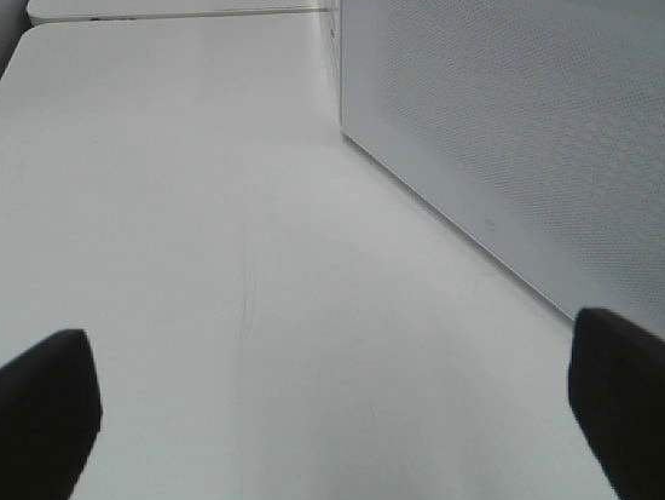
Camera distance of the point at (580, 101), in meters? 0.318 meters
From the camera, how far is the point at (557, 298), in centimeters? 41.7 centimeters
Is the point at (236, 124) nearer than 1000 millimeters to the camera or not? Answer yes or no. Yes
